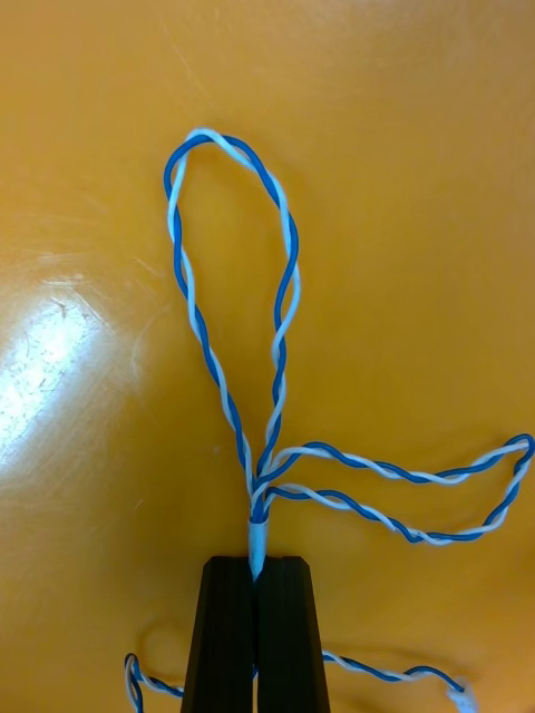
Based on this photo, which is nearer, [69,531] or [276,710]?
[276,710]

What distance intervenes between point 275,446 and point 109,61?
73 mm

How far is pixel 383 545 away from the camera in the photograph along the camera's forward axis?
101 mm

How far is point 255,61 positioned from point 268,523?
8.8 centimetres

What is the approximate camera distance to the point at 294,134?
7.1 cm

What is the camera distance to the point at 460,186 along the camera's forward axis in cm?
7.4

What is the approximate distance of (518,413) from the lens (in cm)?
9.0

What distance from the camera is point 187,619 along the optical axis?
10.7 cm

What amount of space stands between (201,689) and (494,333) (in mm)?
81

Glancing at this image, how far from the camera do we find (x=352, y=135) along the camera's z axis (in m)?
0.071

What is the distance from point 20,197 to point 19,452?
50mm

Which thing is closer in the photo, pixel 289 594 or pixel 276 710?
pixel 276 710

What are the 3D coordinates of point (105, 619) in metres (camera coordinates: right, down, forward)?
(-0.037, 0.065, 0.107)

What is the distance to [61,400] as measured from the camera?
8.6 centimetres

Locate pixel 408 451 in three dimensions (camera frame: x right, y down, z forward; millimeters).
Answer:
(32, 20, 92)

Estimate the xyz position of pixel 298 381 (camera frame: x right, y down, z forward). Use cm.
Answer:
(0.8, 0.5, 8.6)

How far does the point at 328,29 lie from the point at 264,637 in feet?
0.341

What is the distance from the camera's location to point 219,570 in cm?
9.7

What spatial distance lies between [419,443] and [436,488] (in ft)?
0.041

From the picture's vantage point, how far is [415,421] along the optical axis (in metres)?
0.090
